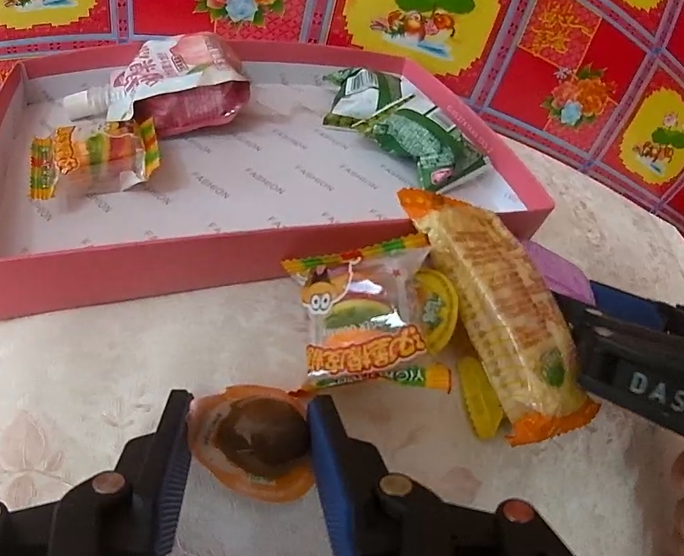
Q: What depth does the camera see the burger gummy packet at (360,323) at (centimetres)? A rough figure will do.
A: Around 13 cm.
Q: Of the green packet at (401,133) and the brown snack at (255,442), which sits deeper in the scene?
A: My answer is the green packet.
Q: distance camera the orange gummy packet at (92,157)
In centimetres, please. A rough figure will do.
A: The orange gummy packet at (92,157) sits about 14 cm away.
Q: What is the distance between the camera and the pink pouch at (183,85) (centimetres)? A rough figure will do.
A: I'd say 17 cm.
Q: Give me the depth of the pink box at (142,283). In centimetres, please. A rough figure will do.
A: Close to 13 cm.
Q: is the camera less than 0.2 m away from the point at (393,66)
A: no
